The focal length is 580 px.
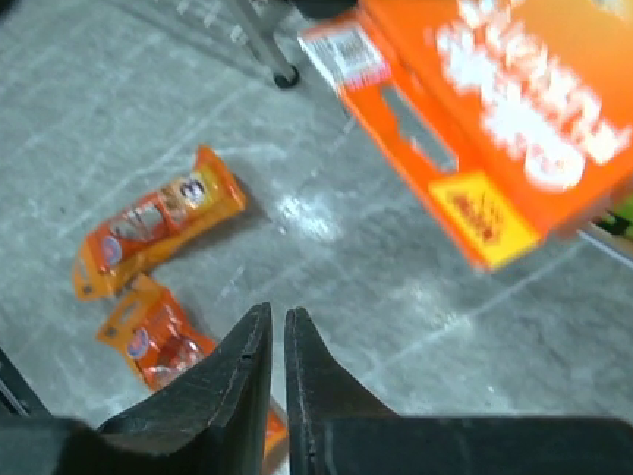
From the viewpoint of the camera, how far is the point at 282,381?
1.341 ft

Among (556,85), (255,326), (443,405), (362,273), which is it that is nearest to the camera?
(255,326)

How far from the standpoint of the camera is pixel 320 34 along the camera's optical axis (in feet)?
0.618

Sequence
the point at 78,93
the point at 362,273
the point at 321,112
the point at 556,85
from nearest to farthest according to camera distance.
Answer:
1. the point at 556,85
2. the point at 362,273
3. the point at 321,112
4. the point at 78,93

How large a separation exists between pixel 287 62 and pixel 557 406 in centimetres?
34.8

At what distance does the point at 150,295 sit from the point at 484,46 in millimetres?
372

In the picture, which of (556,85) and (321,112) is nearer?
(556,85)

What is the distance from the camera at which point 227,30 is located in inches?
22.69

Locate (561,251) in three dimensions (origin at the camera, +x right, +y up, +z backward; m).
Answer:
(0.168, -0.010, -0.399)

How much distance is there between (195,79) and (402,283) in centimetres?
29.9

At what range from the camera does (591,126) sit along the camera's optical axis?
0.151 meters

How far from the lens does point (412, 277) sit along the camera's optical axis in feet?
1.409

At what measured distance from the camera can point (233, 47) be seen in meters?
0.566

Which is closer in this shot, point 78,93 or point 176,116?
point 176,116

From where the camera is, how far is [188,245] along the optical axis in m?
0.509

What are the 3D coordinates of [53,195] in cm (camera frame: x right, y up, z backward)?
(-27.4, 4.4, -59.0)

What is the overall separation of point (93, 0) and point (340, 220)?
43.8 cm

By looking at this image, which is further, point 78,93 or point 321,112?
point 78,93

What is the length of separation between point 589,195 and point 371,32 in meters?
0.085

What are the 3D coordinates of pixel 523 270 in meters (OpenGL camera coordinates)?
(0.143, -0.023, -0.404)

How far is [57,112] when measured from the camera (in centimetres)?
62.9

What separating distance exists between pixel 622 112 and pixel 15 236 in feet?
1.942

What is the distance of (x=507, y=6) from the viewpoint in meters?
0.164
